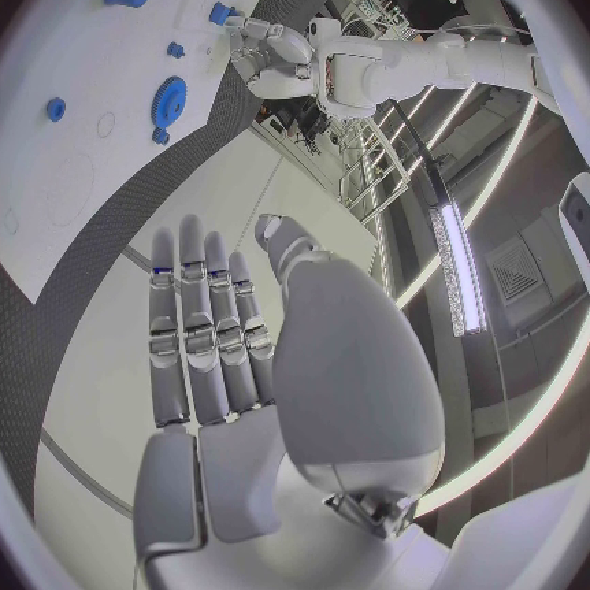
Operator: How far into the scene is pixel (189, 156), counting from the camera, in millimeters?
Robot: 313 mm
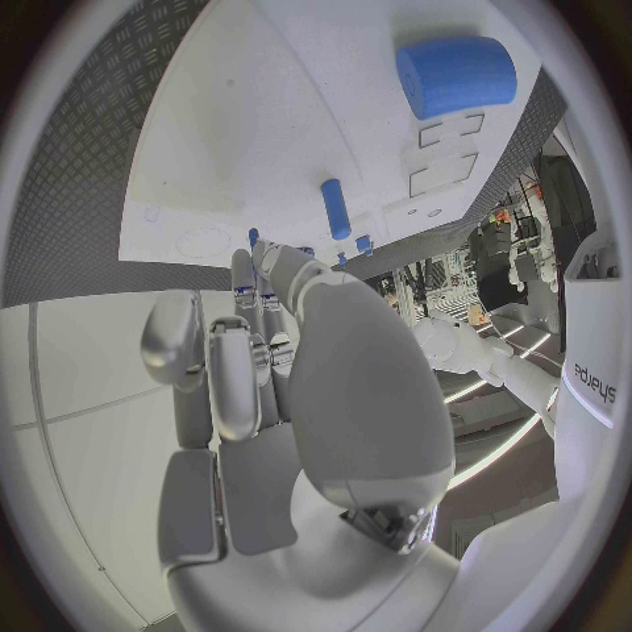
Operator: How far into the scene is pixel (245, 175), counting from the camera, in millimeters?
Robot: 104 mm
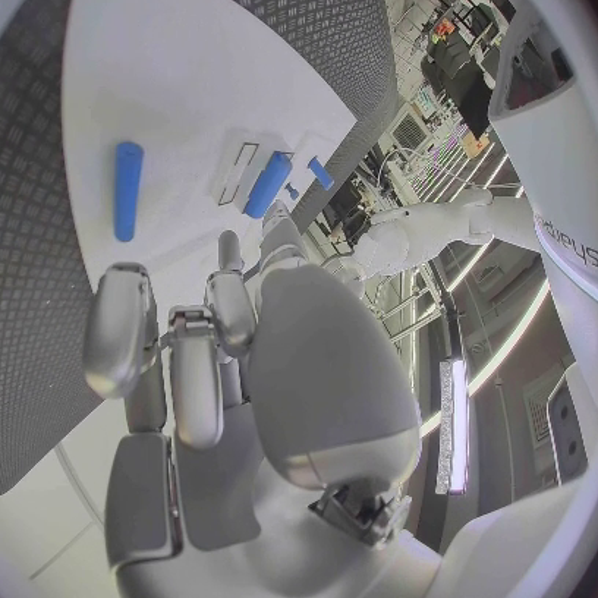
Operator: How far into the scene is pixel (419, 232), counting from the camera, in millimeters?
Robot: 383 mm
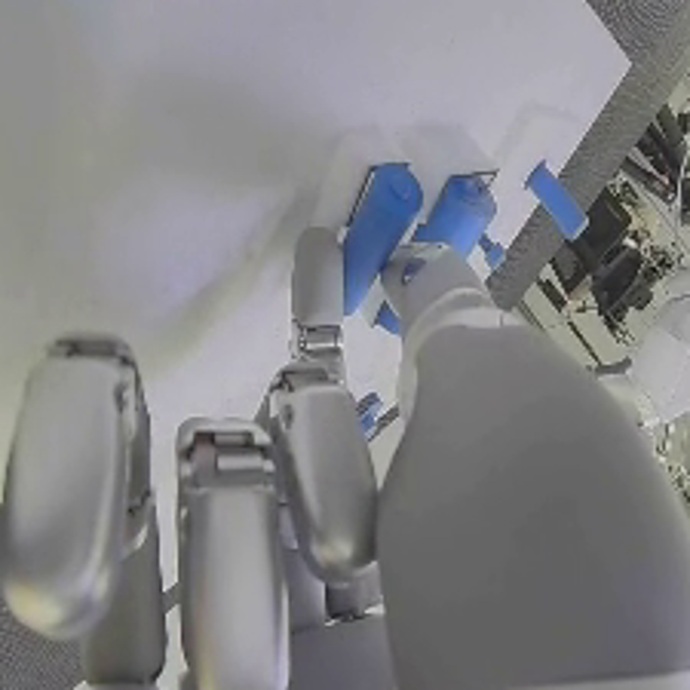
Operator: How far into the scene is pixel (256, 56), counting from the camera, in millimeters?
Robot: 79 mm
